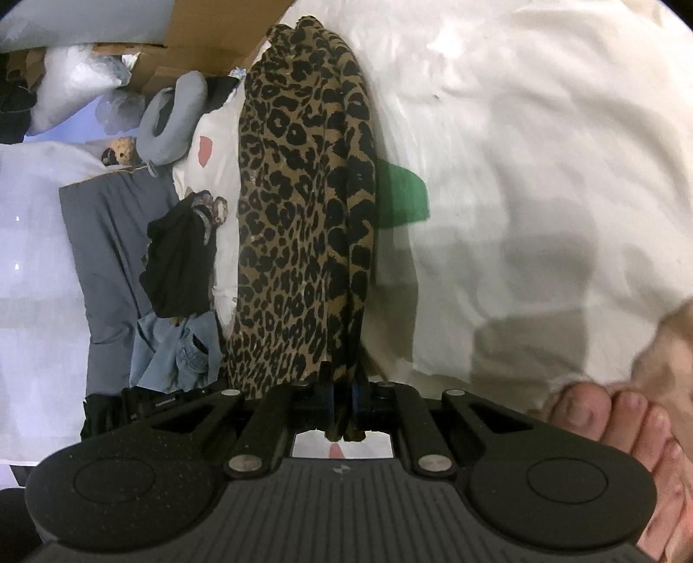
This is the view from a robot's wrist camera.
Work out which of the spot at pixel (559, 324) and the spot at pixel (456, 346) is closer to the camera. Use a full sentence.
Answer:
Weighing the spot at pixel (559, 324) against the spot at pixel (456, 346) for camera distance, the nearer is the spot at pixel (559, 324).
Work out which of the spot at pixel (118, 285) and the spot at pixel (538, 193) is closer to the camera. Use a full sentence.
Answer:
Weighing the spot at pixel (118, 285) against the spot at pixel (538, 193) for camera distance, the nearer is the spot at pixel (538, 193).
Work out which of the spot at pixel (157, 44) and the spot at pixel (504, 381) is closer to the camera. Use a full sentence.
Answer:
Weighing the spot at pixel (157, 44) against the spot at pixel (504, 381) for camera distance, the nearer is the spot at pixel (504, 381).
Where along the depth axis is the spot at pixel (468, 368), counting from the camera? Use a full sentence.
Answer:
The z-distance from the camera to the spot at pixel (468, 368) is 16.0 cm.
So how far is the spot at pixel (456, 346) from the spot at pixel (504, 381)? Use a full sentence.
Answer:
From the spot at pixel (456, 346) to the spot at pixel (504, 381) it is 3.5 cm.
